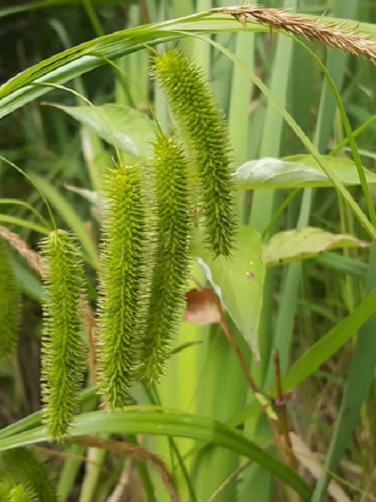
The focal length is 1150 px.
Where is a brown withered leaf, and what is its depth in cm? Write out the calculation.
Location: (202, 307)
Edges: (187, 292), (218, 322)
Apparent span = √((218 − 187)² + (322 − 292)²) = 43 px
True span ≈ 1.2 cm
Depth = focal length × true span ÷ apparent span = 1150 × 1.2 ÷ 43 = 32.1 cm
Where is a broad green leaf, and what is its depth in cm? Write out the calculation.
Location: (238, 281)
Edges: (241, 227), (257, 358)
Apparent span = √((257 − 241)² + (358 − 227)²) = 132 px
True span ≈ 3.1 cm
Depth = focal length × true span ÷ apparent span = 1150 × 3.1 ÷ 132 = 27.0 cm
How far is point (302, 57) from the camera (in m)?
0.327
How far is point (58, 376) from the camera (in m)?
0.242
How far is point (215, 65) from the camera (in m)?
0.352
